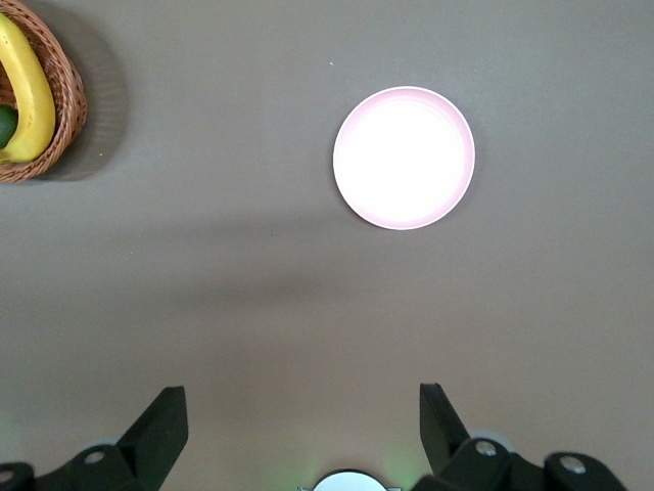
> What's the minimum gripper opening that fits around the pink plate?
I'd say 7.7 in.
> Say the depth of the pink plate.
Roughly 22.0 in from the viewpoint.
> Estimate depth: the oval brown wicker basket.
Approximately 20.1 in.
